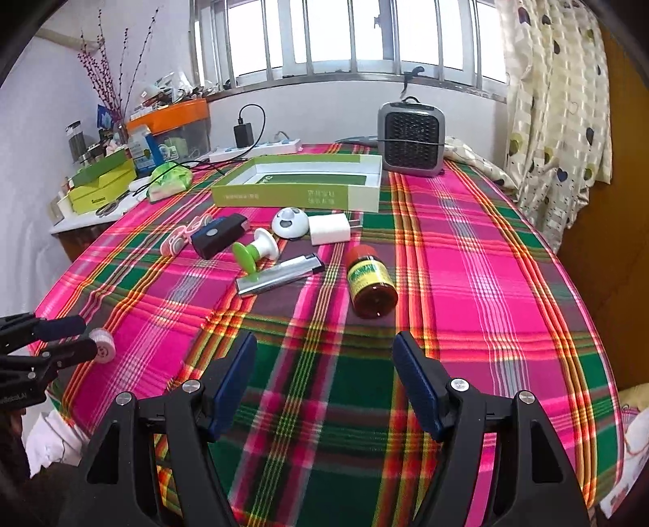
From where the picture was taken, the brown jar is about 16.0 centimeters away.
The real-world distance between the grey heater @ column 411, row 129 and the brown jar @ column 372, row 291 is approximately 32.6 centimeters.
In this photo, of the power strip and the grey heater, the more distant one is the power strip.
The span of the brown jar from edge to edge is 2.9 centimeters.
